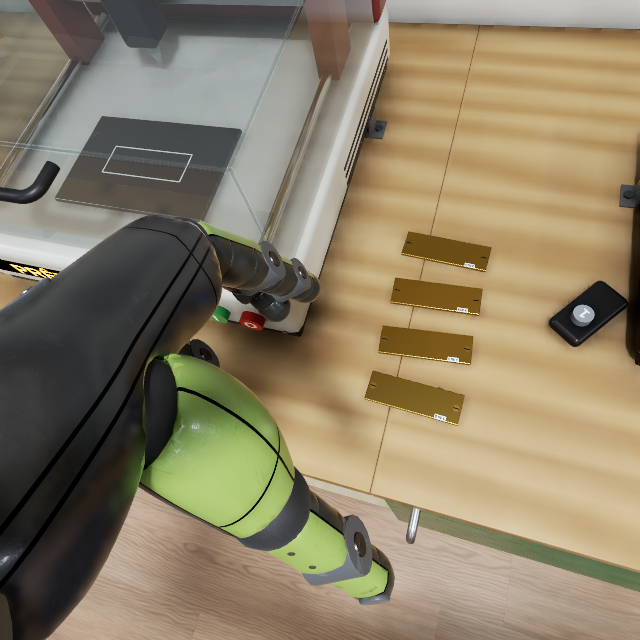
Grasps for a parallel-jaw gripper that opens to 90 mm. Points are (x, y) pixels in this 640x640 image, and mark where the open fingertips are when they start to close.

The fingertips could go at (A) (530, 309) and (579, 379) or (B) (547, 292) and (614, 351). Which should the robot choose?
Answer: B

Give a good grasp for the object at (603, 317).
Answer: [[563, 293], [612, 336]]

